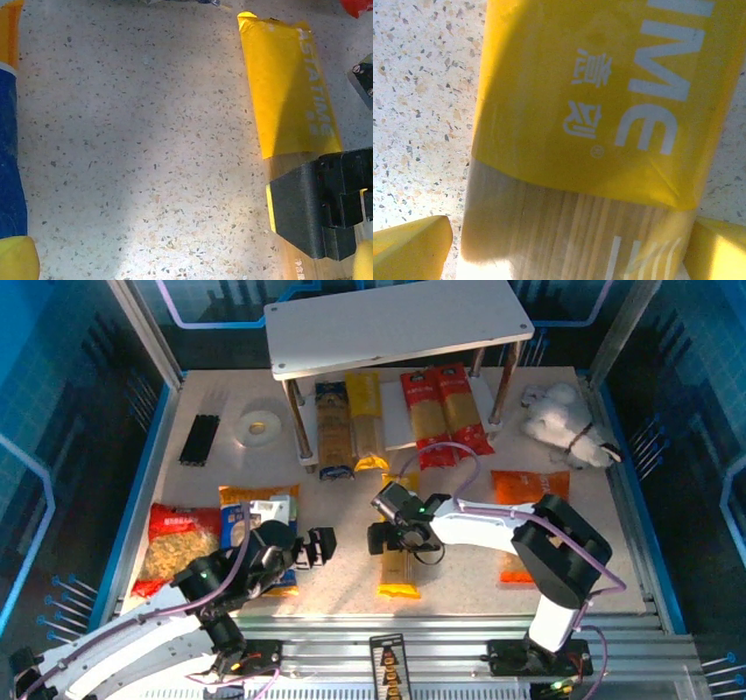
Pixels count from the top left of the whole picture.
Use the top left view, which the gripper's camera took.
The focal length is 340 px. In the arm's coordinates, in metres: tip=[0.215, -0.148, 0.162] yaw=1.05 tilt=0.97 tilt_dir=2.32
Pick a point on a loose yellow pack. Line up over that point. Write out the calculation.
Loose yellow pack: pixel (287, 89)
Spot straight below the gripper: (103, 274)
Gap right in the picture ≈ 0.136 m
Gap up in the picture ≈ 0.154 m
Picture right, in the arm's axes = (cos(yaw), sin(yaw)) = (cos(1.05), sin(1.05)) = (0.498, 0.867)
Picture up, in the arm's axes = (-sin(yaw), cos(yaw)) = (-0.867, 0.498)
Move = gap right · picture right + gap up · picture up = 0.136 · (0.498, 0.867) + 0.154 · (-0.867, 0.498) = (-0.066, 0.195) m
Goal = tip + move = (0.215, -0.148) + (-0.066, 0.195) = (0.149, 0.047) m
Distance to move = √((-0.066)² + 0.195²) = 0.206 m
Lined up before the move (within 0.02 m)? 0.206 ≥ 0.02, so no
